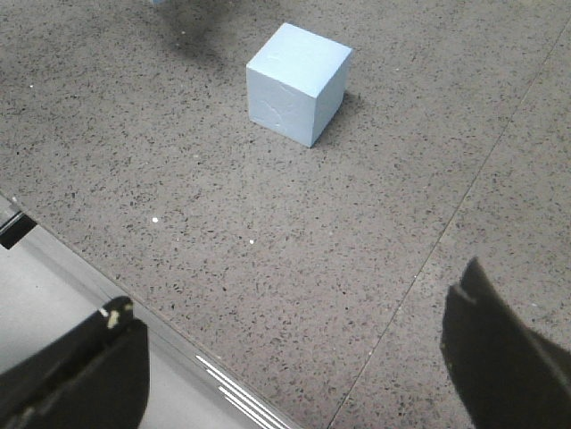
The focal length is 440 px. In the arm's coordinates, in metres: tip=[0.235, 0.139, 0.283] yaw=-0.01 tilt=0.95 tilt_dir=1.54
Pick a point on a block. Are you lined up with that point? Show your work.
Block: at (296, 76)
Spot straight below the gripper: (288, 423)
Gap right in the image ≈ 0.009 m
Gap up in the image ≈ 0.218 m
Image right, in the arm's axes = (cos(yaw), sin(yaw)) = (cos(-0.01), sin(-0.01)) = (1.000, -0.010)
Image up, in the arm's axes = (-sin(yaw), cos(yaw)) = (0.010, 1.000)
Move = gap right × image right + gap up × image up = 0.009 × (1.000, -0.010) + 0.218 × (0.010, 1.000) = (0.011, 0.218) m
Goal = tip + move = (0.235, 0.139) + (0.011, 0.218) = (0.246, 0.357) m
Length of the move = √(0.011² + 0.218²) = 0.218 m
Lined up (within 0.02 m)? 0.218 ≥ 0.02, so no
